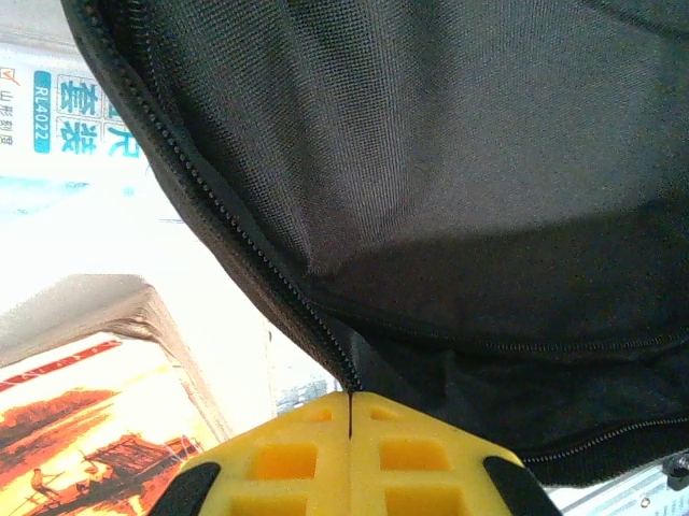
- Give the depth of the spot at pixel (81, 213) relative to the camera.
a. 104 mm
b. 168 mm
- b
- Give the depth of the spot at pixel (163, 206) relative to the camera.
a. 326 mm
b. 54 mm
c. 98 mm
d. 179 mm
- d
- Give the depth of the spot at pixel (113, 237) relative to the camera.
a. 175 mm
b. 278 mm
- a
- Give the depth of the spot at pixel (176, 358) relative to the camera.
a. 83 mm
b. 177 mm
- b
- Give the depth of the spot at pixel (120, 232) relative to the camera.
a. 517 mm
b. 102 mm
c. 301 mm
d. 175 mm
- d
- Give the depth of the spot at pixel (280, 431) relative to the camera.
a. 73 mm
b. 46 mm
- a
